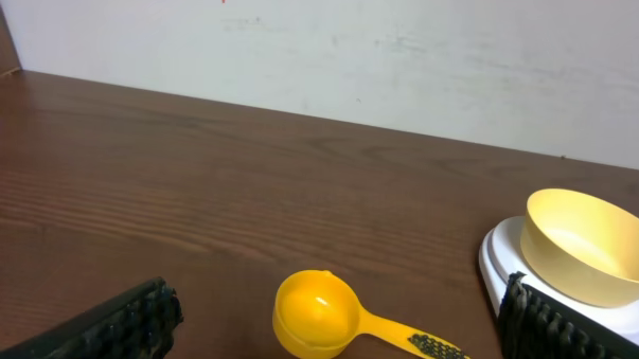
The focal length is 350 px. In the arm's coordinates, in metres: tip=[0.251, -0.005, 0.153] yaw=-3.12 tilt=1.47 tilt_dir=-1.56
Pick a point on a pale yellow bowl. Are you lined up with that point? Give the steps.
Pale yellow bowl: at (598, 246)
Spot straight below the gripper: below the image
Offset right in the image: about 0.268 m
Offset up in the image: about 0.185 m
Image right, in the arm's axes = (cos(yaw), sin(yaw)) = (cos(-3.12), sin(-3.12)) = (-1.000, -0.022)
Image up, in the arm's axes = (-sin(yaw), cos(yaw)) = (0.022, -1.000)
Move = offset right * image right + offset up * image up = 0.268 * (-1.000, -0.022) + 0.185 * (0.022, -1.000) = (-0.264, -0.191) m
New position = tip + move = (0.251, -0.005) + (-0.264, -0.191) = (-0.013, -0.196) m
Length of the move = sqrt((-0.264)^2 + (-0.191)^2) = 0.326 m
Lined up (within 0.02 m)? 0.326 >= 0.02, so no
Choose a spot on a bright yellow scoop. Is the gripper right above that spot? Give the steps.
Bright yellow scoop: at (321, 316)
Spot straight below the gripper: below the image
Offset right in the image: about 0.007 m
Offset up in the image: about 0.109 m
Image right, in the arm's axes = (cos(yaw), sin(yaw)) = (cos(-3.12), sin(-3.12)) = (-1.000, -0.022)
Image up, in the arm's axes = (-sin(yaw), cos(yaw)) = (0.022, -1.000)
Move = offset right * image right + offset up * image up = 0.007 * (-1.000, -0.022) + 0.109 * (0.022, -1.000) = (-0.005, -0.109) m
New position = tip + move = (0.251, -0.005) + (-0.005, -0.109) = (0.246, -0.114) m
Length of the move = sqrt((-0.005)^2 + (-0.109)^2) = 0.109 m
Lined up (within 0.02 m)? 0.109 >= 0.02, so no
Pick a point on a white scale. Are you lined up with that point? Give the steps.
White scale: at (494, 268)
Spot straight below the gripper: below the image
Offset right in the image: about 0.167 m
Offset up in the image: about 0.168 m
Image right, in the arm's axes = (cos(yaw), sin(yaw)) = (cos(-3.12), sin(-3.12)) = (-1.000, -0.022)
Image up, in the arm's axes = (-sin(yaw), cos(yaw)) = (0.022, -1.000)
Move = offset right * image right + offset up * image up = 0.167 * (-1.000, -0.022) + 0.168 * (0.022, -1.000) = (-0.163, -0.172) m
New position = tip + move = (0.251, -0.005) + (-0.163, -0.172) = (0.088, -0.177) m
Length of the move = sqrt((-0.163)^2 + (-0.172)^2) = 0.237 m
Lined up (within 0.02 m)? 0.237 >= 0.02, so no
